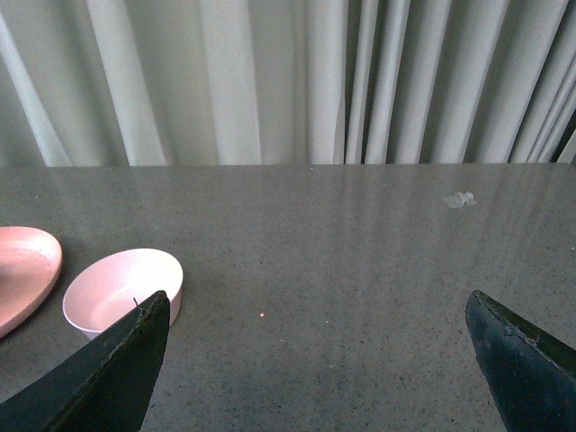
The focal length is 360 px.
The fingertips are 226 mm off the table.
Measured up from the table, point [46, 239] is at 22 mm.
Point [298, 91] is 140 mm above the table.
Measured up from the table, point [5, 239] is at 16 mm.
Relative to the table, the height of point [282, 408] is 0 mm.
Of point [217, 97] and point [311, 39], point [217, 97] is lower.
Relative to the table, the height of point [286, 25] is 245 mm.
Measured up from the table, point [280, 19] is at 255 mm.
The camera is 301 mm above the table.
